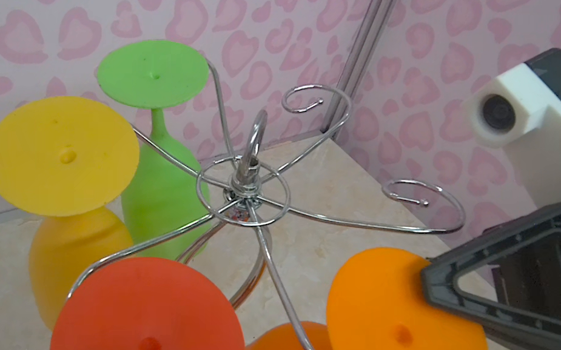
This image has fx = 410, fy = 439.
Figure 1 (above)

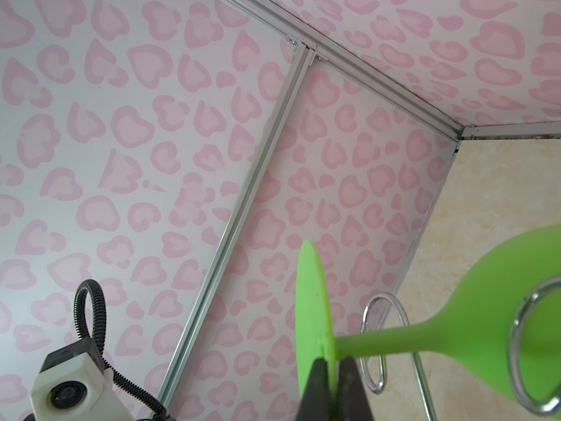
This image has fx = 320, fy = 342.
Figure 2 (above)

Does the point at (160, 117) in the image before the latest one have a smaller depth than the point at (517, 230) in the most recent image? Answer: yes
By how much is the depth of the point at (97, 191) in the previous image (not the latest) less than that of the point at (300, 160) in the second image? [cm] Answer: 50.1 cm
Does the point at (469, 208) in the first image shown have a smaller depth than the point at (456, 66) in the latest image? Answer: no
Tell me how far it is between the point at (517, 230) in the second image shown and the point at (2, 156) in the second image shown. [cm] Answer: 88.0 cm
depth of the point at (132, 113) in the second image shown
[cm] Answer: 64.0 cm
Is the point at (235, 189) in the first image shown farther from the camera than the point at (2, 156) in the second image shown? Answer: no
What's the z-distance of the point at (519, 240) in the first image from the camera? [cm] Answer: 20.6 cm
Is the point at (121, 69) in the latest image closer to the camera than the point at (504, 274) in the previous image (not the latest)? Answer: no
